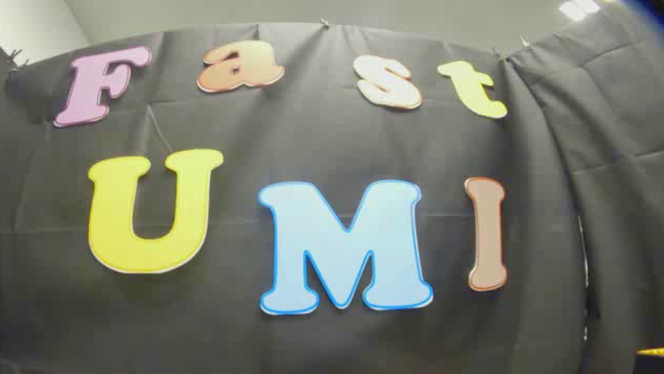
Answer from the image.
* **the spot at (304, 337) depth estimate:** 62.3 cm
* **the spot at (69, 267) depth estimate:** 54.6 cm
* **the spot at (306, 17) depth estimate:** 172.8 cm
* **the spot at (483, 347) depth estimate:** 74.0 cm
* **the spot at (129, 28) depth estimate:** 157.4 cm
* **the spot at (228, 46) depth estimate:** 88.6 cm
* **sensor-to-spot at (337, 193) distance:** 76.7 cm
